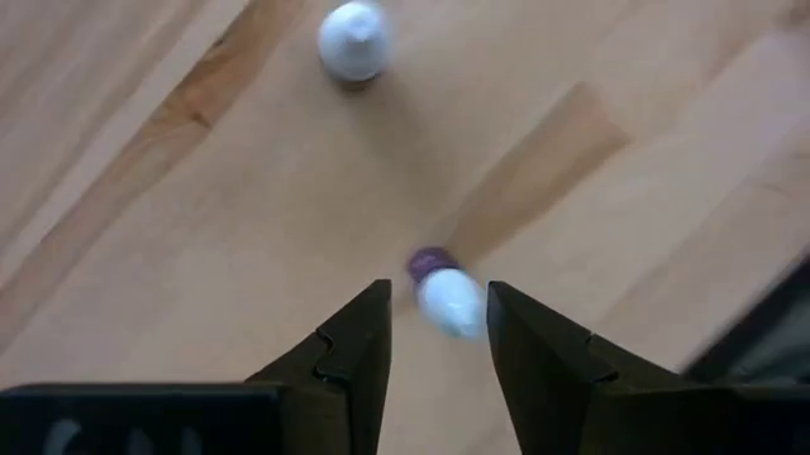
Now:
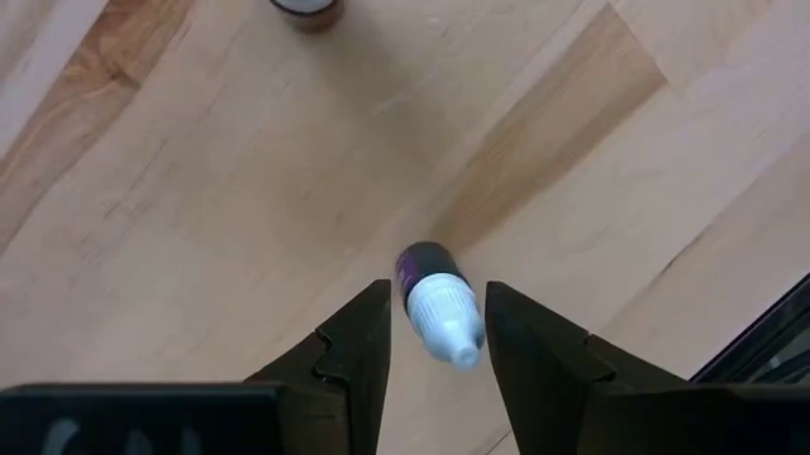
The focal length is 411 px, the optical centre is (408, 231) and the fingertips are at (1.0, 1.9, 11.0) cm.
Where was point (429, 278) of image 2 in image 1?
[438, 272]
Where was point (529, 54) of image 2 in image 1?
[523, 113]
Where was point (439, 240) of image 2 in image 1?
[447, 248]
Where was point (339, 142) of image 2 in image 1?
[367, 174]
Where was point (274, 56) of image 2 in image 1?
[319, 109]
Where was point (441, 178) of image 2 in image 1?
[452, 202]
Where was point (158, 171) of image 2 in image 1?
[217, 192]
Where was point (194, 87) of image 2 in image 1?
[254, 128]
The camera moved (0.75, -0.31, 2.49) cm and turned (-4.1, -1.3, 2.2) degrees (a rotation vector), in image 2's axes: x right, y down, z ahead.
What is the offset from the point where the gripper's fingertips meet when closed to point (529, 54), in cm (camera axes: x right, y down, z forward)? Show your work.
Same point in image 1: (523, 113)
Lens distortion: small
Without the rotation = (523, 113) rotated by (4.1, 1.3, -2.2) degrees = (531, 75)
Disparity in y = 75 - 54 = 21 px
Pixels from centre = 75 - 231 = -156 px
Depth = (focal length × move down - pixels from centre × move ahead) / disparity = (411 × (-0.31) - (-156) × 2.49) / 21 = (-127.41 - (-388.44)) / 21 = 261.03 / 21 = 12.4 cm
Right of the camera = (x - centre x) × depth / focal length = (529 - 408) × 12.4 / 411 = 3.7 cm
Down from the camera = (y - centre y) × depth / focal length = (54 - 231) × 12.4 / 411 = -5.3 cm
Offset = (right, down, depth) - fingertips = (3.7, -5.3, 12.4) - (1.0, 1.9, 11.0) = (2.7, -7.2, 1.4) cm
Would the fingertips close on that exact spot? no
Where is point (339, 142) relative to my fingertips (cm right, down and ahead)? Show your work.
Same point in image 1: (367, 174)
Lens distortion: small
Without the rotation = (367, 174) rotated by (4.1, 1.3, -2.2) degrees = (373, 145)
Disparity in x = 373 - 339 = 34 px
Pixels from centre = 373 - 408 = -35 px
Depth = (focal length × move right - pixels from centre × move ahead) / disparity = (411 × 0.75 - (-35) × 2.49) / 34 = (308.25 - (-87.15)) / 34 = 395.4 / 34 = 11.6 cm
Right of the camera = (x - centre x) × depth / focal length = (339 - 408) × 11.6 / 411 = -1.9 cm
Down from the camera = (y - centre y) × depth / focal length = (142 - 231) × 11.6 / 411 = -2.5 cm
Offset = (right, down, depth) - fingertips = (-1.9, -2.5, 11.6) - (1.0, 1.9, 11.0) = (-2.9, -4.4, 0.6) cm
Would the fingertips close on that exact spot? no
